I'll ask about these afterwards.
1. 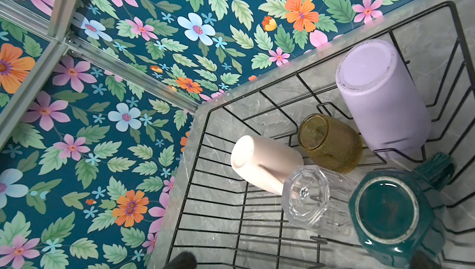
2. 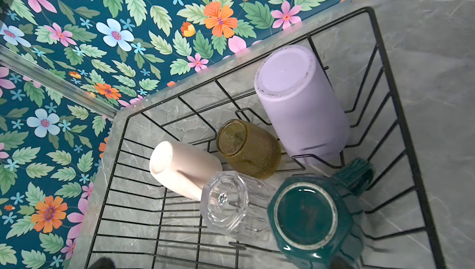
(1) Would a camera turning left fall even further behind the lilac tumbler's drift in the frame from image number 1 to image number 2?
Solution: No
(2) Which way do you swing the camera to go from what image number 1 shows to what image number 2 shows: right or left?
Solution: Right
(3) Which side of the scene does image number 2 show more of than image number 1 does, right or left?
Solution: Right
